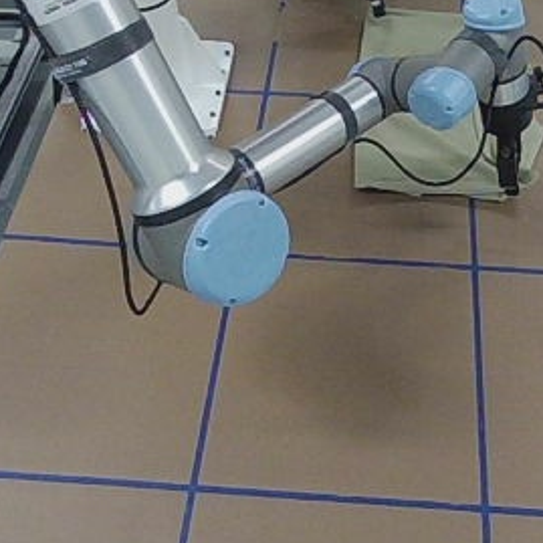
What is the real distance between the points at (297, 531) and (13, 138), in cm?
204.1
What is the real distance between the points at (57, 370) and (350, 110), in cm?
58.4
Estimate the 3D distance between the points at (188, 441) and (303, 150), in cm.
44.3
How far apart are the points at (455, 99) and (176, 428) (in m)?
0.594
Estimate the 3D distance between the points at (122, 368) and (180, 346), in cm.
9.2
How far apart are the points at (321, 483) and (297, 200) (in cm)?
50.9
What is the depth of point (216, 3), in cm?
163.7
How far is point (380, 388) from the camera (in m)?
1.108
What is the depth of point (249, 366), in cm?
112.5
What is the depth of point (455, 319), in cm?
117.7
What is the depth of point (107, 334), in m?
1.158
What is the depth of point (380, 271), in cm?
122.7
